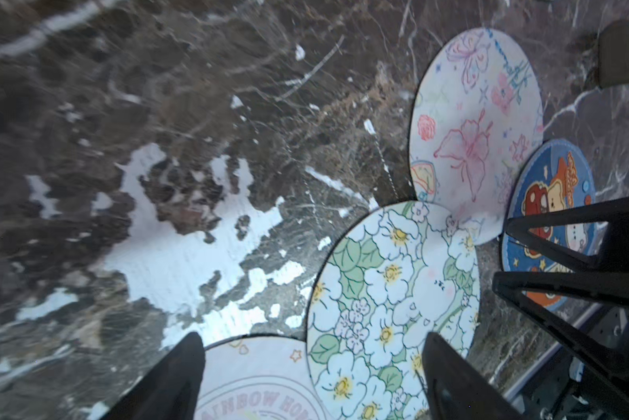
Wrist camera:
In the plane normal to the approach direction, the tool must move to align with the Rainbow Horse coaster at pixel 265,393 by 3.1cm left and 10.5cm down.
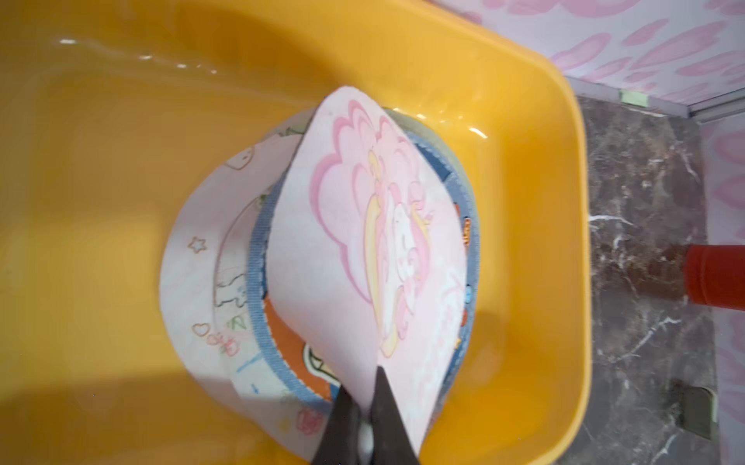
In the plane normal to the approach direction, the tool must move to align with the pale starred coaster at pixel 189,257 by 9.3cm left and 1.4cm up.
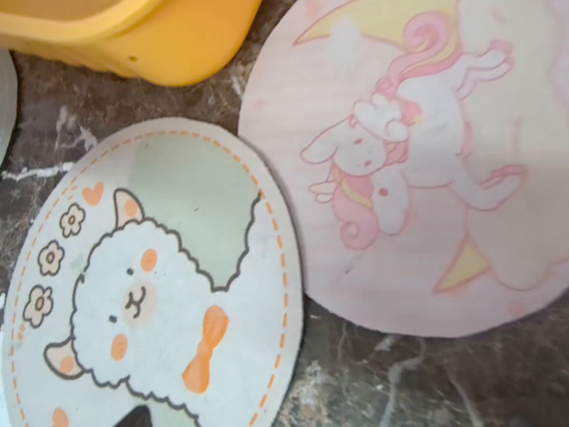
In the plane normal to the approach direction, the tool must move to align with the box at pixel 167,58 by 8.0cm left and 5.7cm up.
